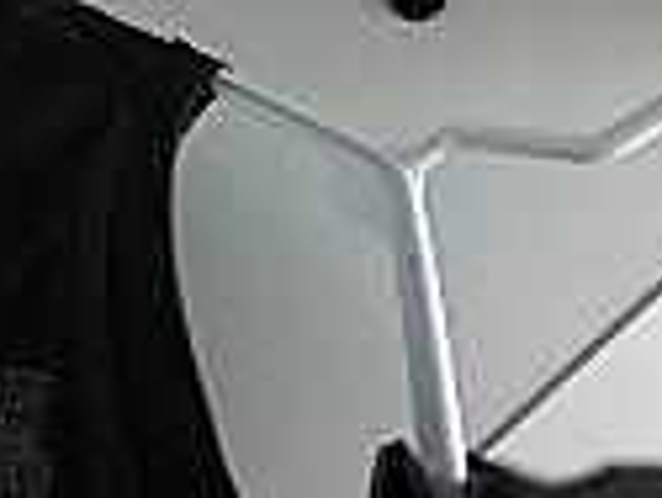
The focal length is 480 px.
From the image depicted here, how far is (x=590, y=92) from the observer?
34.4 centimetres

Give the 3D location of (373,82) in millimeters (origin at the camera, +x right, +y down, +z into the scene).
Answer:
(30, -120, 344)

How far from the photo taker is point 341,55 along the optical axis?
0.349m

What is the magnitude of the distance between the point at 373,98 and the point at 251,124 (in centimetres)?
8.9

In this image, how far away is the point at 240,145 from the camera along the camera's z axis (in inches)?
13.24

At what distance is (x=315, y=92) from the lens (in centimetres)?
34.6

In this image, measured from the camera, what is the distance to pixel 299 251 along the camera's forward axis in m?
0.332

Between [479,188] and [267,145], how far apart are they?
15.6 centimetres

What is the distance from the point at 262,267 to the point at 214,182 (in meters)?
0.068

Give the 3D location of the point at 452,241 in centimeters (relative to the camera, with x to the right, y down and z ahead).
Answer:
(8.9, -0.6, 34.5)

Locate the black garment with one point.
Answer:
(23,267)

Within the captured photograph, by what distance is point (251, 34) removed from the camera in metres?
0.354

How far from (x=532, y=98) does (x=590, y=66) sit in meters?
0.050

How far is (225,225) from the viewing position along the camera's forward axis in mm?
331

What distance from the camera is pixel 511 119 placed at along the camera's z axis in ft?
1.113
